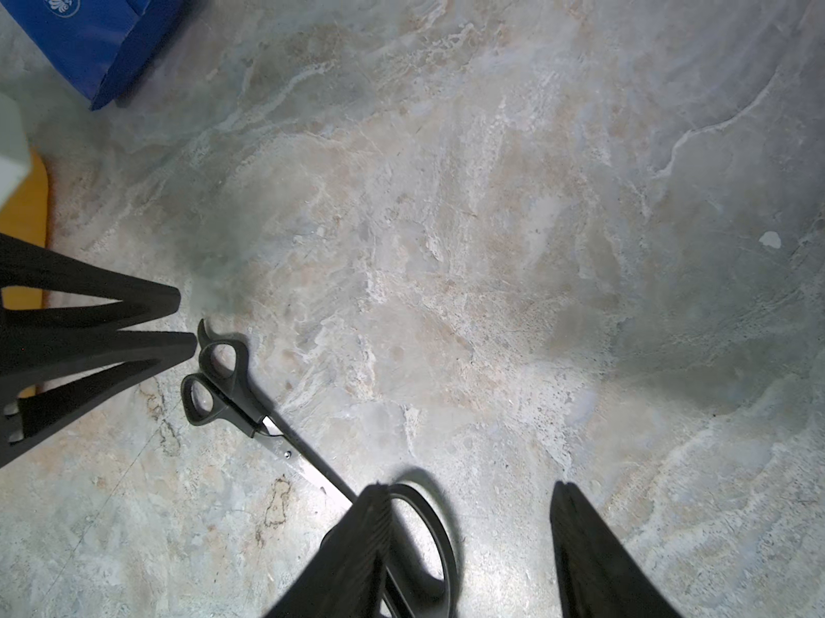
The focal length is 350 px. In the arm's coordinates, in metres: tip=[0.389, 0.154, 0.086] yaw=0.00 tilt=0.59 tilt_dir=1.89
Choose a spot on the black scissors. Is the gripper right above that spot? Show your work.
Black scissors: at (415, 595)
Going straight down, the gripper lands at: (498, 428)
Gap right in the image ≈ -0.042 m
Gap up in the image ≈ -0.080 m
Image right, in the arm's axes = (cos(yaw), sin(yaw)) = (cos(0.00), sin(0.00)) = (1.000, 0.000)
Image up, in the arm's axes = (-sin(yaw), cos(yaw)) = (0.000, 1.000)
Move = gap right × image right + gap up × image up = -0.042 × (1.000, 0.000) + (-0.080) × (0.000, 1.000) = (-0.042, -0.080) m
Goal = tip + move = (0.389, 0.154) + (-0.042, -0.080) = (0.347, 0.074) m
Distance to move = √((-0.042)² + (-0.080)²) = 0.090 m
Lined up (within 0.02 m)? 0.090 ≥ 0.02, so no
